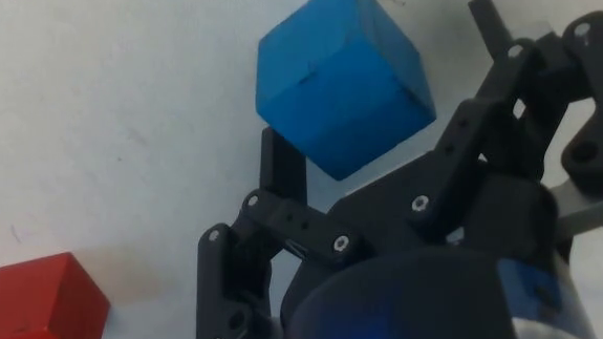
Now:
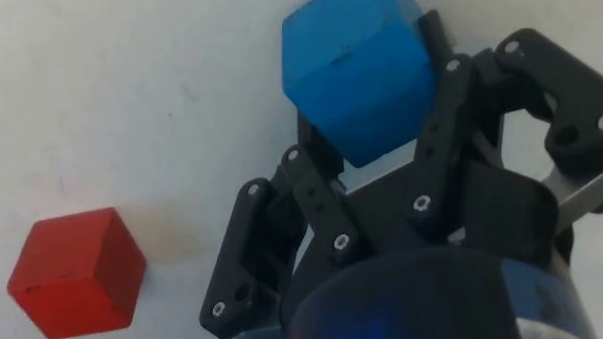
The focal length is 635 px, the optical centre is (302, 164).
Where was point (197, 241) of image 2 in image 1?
[160, 281]
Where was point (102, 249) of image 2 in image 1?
[58, 298]
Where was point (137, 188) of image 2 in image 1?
[93, 232]
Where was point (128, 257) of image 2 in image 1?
[88, 302]
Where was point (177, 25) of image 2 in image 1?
[119, 71]
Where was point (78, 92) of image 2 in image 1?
[22, 141]
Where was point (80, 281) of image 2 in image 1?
[35, 335]
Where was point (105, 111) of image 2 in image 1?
[52, 159]
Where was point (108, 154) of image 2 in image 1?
[59, 201]
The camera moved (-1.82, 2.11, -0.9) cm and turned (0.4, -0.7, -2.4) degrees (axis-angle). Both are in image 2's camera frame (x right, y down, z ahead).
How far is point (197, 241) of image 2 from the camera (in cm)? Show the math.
Same point in image 1: (160, 281)
Lens distortion: small
With the camera's turn undone = (160, 281) rotated by (-0.4, 0.7, 2.4) degrees = (163, 279)
Disparity in y = 279 - 241 = 38 px
Pixels from centre = 279 - 164 = 115 px
Depth = (focal length · move down - pixels from centre · move ahead) / disparity = (635 · 2.11 - 115 · (-0.9)) / 38 = (1339.85 - (-103.5)) / 38 = 1443.35 / 38 = 38.0 cm
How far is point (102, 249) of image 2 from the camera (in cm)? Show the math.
Same point in image 1: (58, 298)
Lens distortion: small
With the camera's turn undone = (58, 298) rotated by (-0.4, 0.7, 2.4) degrees = (61, 292)
Disparity in y = 292 - 249 = 43 px
Pixels from centre = 292 - 164 = 128 px
Depth = (focal length · move down - pixels from centre · move ahead) / disparity = (635 · 2.11 - 128 · (-0.9)) / 43 = (1339.85 - (-115.2)) / 43 = 1455.05 / 43 = 33.8 cm
